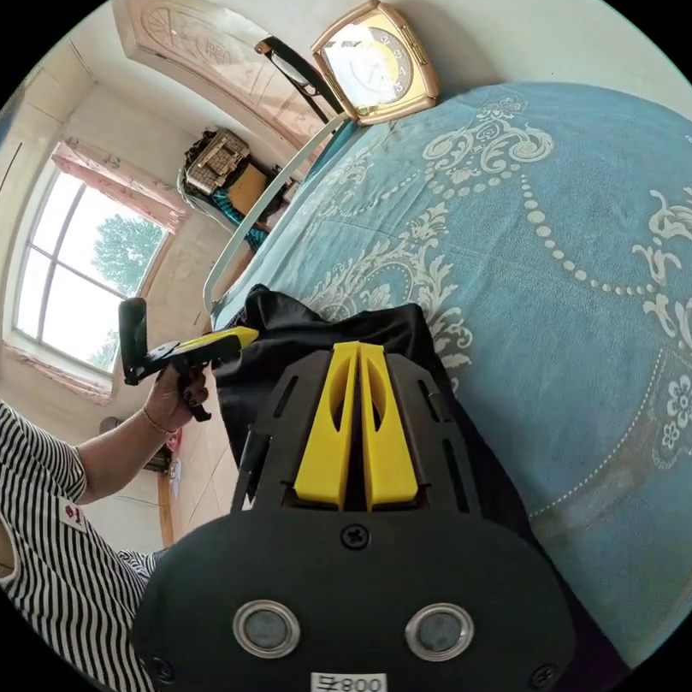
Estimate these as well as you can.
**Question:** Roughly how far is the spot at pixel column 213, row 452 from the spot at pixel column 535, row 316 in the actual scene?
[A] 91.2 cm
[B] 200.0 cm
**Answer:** B

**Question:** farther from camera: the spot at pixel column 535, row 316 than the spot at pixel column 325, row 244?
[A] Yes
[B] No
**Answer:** B

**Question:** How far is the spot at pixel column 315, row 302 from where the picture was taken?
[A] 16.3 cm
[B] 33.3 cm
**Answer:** B

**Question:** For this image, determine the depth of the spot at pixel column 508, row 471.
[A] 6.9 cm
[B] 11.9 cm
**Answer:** B

